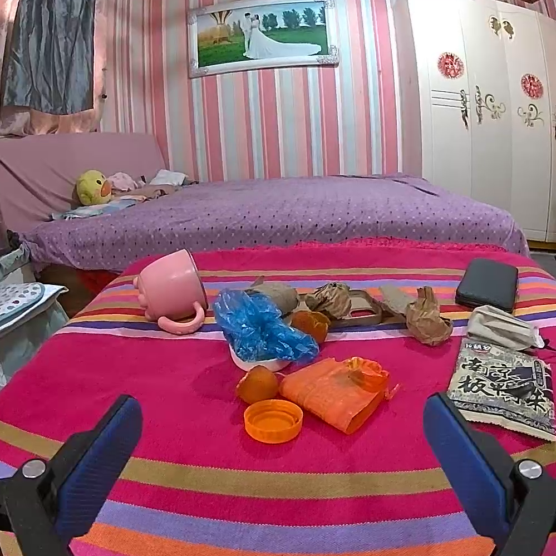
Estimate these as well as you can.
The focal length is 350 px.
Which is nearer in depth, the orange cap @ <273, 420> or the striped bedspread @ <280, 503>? The striped bedspread
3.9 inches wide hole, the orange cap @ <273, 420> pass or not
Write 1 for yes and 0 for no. 1
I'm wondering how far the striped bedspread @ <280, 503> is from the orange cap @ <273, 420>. Roughly 6.6 centimetres
